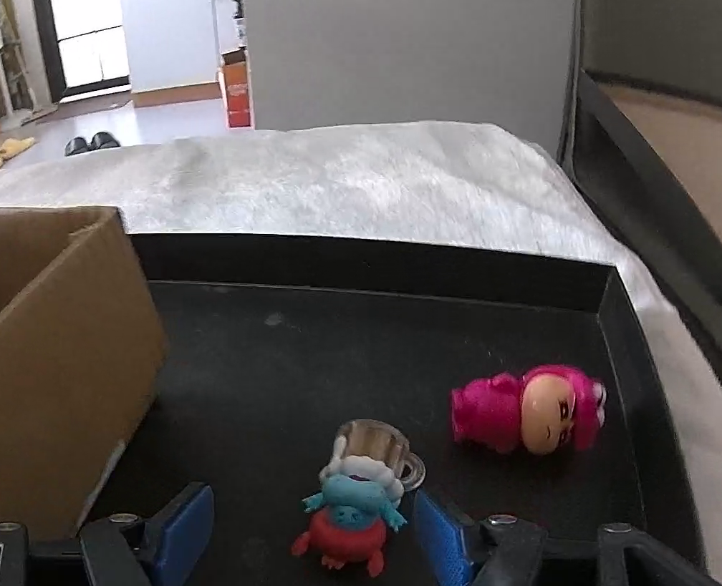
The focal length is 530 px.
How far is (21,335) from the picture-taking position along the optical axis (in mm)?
133

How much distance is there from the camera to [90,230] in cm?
16.7

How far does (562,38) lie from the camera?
1.261m

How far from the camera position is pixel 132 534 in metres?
0.082

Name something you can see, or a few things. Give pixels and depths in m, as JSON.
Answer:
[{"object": "black tray", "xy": [613, 294], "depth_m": 0.261}]

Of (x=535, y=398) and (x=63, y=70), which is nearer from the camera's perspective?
(x=535, y=398)

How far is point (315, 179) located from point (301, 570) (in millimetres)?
328

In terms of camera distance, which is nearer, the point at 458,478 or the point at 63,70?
the point at 458,478

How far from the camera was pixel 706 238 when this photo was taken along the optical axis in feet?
1.090

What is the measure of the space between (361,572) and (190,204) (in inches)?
13.04

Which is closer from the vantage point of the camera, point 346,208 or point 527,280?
point 527,280

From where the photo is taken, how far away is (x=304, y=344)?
26.0 centimetres

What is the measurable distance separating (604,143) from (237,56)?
1.675 metres

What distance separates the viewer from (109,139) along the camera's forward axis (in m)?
1.750

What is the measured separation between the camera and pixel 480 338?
26.3 centimetres

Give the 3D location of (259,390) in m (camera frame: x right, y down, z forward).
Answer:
(-0.045, 0.043, 0.233)

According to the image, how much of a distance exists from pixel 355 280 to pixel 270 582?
173mm

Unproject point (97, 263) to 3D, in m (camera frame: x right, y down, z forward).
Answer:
(-0.090, -0.012, 0.168)
